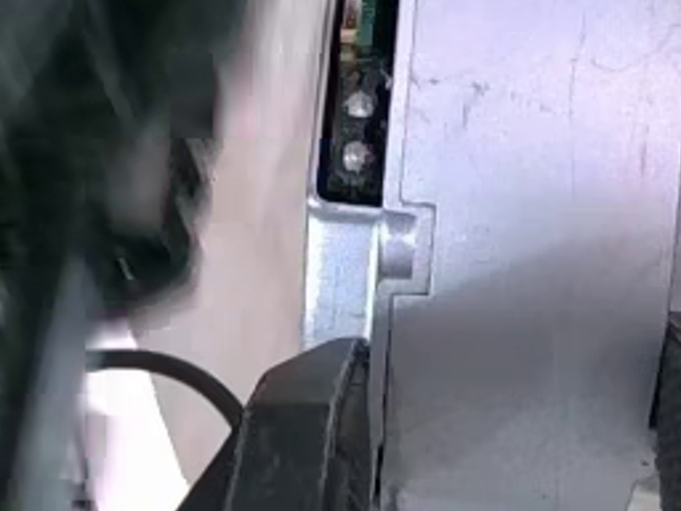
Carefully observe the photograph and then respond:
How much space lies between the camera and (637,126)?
0.09 m

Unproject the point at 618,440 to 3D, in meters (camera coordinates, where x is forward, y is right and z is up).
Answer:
(0.094, 0.025, -0.017)

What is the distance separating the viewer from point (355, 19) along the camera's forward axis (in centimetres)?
10.9

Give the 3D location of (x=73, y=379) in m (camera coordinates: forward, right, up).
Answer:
(0.134, -0.033, -0.016)

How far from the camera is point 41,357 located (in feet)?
0.43

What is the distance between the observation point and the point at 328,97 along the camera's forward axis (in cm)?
10.6

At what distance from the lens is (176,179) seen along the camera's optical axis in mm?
139

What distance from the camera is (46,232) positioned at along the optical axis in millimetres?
131

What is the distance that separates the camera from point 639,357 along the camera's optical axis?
0.298 ft

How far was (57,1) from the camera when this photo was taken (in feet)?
0.36

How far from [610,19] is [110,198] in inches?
2.60

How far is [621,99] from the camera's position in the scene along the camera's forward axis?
0.09 metres

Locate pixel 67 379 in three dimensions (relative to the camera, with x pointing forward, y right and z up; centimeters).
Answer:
(13.4, -3.4, -1.6)

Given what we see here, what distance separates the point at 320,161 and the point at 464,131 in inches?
0.72

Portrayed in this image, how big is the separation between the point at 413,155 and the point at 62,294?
0.192 feet

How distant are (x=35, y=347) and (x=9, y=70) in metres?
0.04
